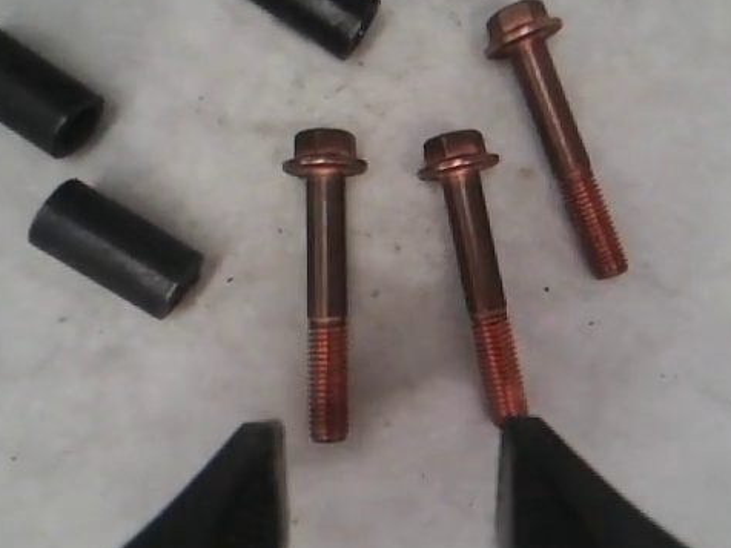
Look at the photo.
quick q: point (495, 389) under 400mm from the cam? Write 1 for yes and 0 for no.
1
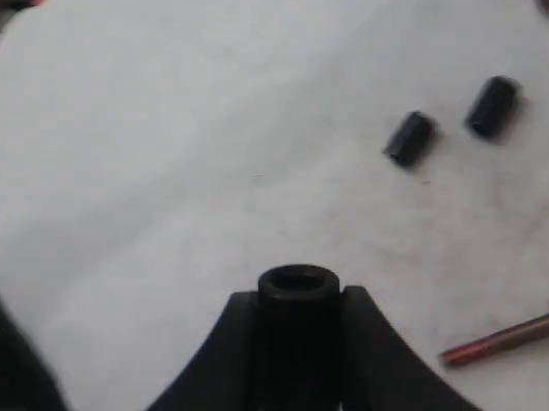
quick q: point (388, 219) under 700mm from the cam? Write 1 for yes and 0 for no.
1
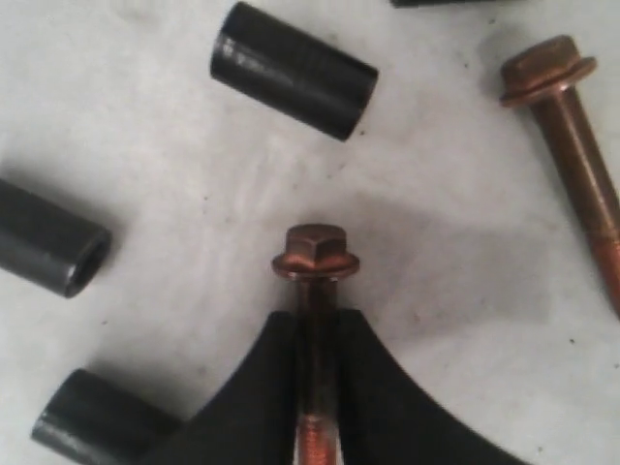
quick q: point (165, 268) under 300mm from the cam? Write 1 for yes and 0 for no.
1
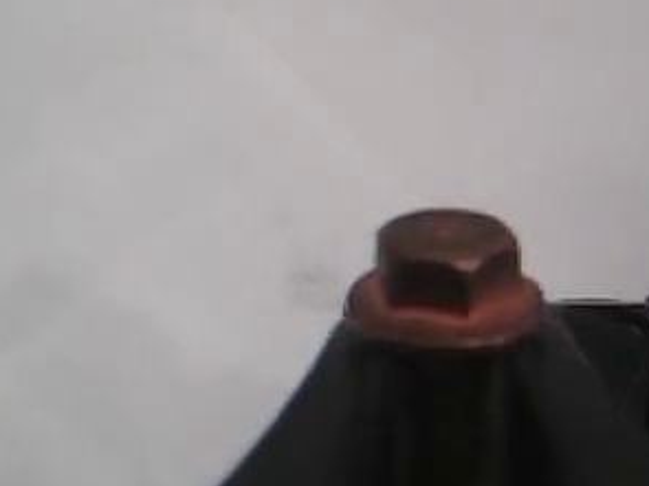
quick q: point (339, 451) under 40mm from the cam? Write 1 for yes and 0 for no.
0
